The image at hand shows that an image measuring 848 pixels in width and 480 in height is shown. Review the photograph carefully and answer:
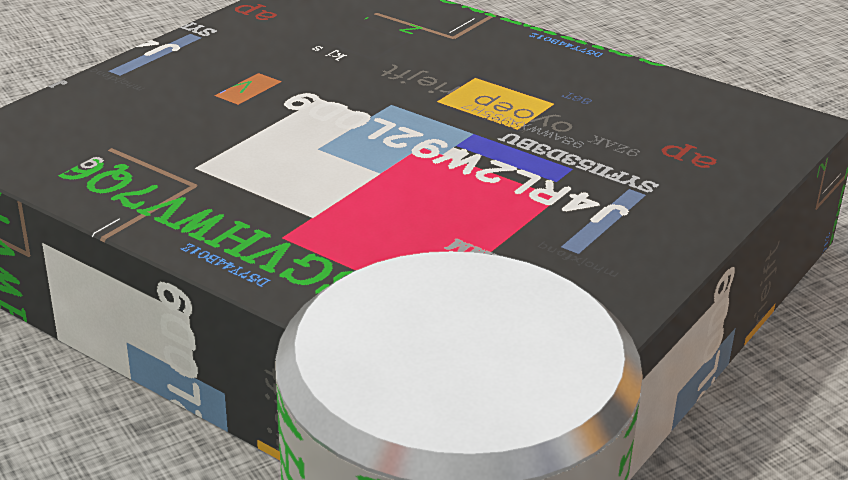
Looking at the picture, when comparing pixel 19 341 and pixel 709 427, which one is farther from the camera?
pixel 19 341

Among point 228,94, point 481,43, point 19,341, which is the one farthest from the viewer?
point 481,43

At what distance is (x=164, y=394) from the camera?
0.415 m

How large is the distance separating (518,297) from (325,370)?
0.047 meters

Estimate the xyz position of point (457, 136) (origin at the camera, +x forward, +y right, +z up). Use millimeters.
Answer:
(457, 12, 36)

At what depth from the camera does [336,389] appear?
0.251 m

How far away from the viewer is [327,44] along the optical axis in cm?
51.9

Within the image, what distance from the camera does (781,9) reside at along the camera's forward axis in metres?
0.694

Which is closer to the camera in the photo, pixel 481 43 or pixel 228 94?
pixel 228 94

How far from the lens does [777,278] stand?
1.481ft

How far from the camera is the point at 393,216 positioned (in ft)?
1.352

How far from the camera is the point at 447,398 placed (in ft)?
0.818

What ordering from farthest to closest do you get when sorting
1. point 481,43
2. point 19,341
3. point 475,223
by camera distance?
point 481,43
point 19,341
point 475,223

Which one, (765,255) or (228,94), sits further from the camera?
(228,94)

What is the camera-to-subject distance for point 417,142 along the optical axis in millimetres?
453

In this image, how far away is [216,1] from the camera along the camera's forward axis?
0.686 meters

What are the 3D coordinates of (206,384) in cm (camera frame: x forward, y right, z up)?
(39.8, -6.6, -4.4)

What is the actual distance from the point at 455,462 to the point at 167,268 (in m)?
0.172

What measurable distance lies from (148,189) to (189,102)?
6.2 centimetres

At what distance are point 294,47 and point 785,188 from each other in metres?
0.198

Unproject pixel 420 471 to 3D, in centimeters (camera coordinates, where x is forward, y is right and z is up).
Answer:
(23.6, -0.1, -4.2)

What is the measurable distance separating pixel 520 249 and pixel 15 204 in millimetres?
161

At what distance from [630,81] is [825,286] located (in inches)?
4.11
